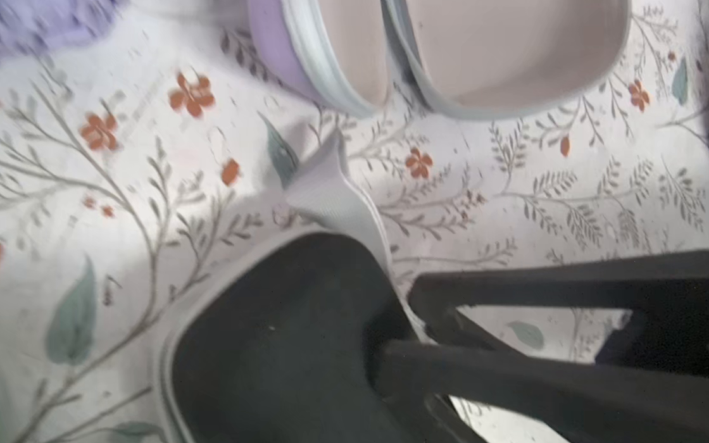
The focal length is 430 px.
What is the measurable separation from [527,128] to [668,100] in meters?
0.148

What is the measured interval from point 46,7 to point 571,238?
9.77 inches

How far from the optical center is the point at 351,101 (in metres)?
0.145

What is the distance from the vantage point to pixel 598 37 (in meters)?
0.223

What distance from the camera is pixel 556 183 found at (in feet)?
0.846

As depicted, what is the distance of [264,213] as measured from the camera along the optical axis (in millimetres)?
154

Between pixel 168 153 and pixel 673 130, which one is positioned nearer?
pixel 168 153

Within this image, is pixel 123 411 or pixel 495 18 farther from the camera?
pixel 495 18

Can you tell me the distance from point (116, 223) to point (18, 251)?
0.030m

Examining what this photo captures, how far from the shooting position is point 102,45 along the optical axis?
0.130m

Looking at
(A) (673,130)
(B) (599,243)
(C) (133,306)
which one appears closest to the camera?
(C) (133,306)

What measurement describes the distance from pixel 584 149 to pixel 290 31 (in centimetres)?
20.4

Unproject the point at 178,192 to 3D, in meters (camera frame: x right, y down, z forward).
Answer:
(-0.059, -0.010, 0.137)

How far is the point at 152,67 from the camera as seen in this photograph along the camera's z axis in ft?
0.458

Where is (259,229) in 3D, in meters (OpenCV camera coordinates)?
(-0.035, 0.002, 0.151)

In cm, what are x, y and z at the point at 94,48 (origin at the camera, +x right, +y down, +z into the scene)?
(-8.4, -5.4, 12.8)

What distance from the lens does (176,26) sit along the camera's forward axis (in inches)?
5.81

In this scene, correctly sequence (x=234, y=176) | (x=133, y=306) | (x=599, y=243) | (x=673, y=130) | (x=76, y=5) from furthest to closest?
(x=673, y=130), (x=599, y=243), (x=234, y=176), (x=133, y=306), (x=76, y=5)

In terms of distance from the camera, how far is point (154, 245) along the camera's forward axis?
0.421 ft

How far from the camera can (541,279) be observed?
0.508ft

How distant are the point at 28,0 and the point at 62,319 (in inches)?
3.09

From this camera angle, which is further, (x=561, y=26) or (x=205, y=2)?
(x=561, y=26)

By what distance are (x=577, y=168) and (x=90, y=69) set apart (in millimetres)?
244
